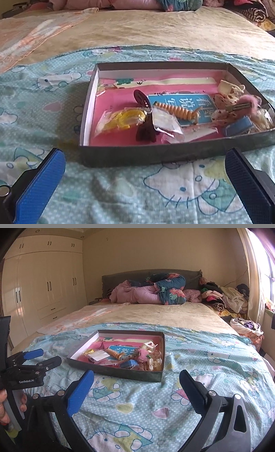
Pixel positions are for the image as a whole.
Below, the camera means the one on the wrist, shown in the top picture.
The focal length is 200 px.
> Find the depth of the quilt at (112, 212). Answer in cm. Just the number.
19.3
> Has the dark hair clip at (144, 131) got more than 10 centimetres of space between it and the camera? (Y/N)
Y
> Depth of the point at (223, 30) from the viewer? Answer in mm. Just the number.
808
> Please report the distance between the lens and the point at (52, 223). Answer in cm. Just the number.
17.6
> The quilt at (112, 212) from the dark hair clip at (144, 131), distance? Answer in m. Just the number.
0.116
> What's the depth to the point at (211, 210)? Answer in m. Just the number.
0.190
